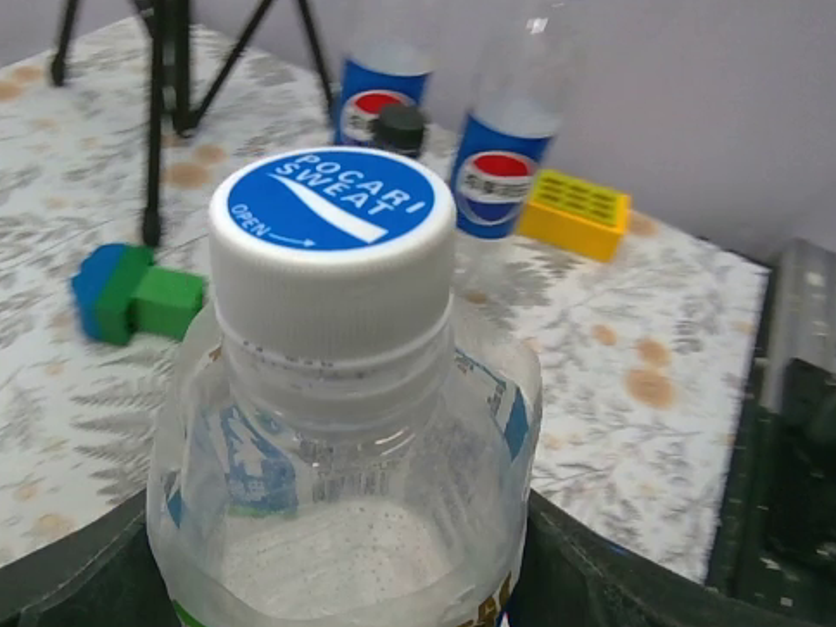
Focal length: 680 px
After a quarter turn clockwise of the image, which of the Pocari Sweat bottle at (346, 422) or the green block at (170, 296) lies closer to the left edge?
the Pocari Sweat bottle
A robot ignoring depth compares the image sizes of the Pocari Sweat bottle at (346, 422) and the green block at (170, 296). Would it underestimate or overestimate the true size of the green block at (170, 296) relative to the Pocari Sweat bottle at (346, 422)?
underestimate
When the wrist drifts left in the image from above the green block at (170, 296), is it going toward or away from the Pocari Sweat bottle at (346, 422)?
away from
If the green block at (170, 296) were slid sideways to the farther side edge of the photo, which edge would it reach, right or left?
right
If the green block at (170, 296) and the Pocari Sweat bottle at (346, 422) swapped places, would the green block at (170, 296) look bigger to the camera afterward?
yes
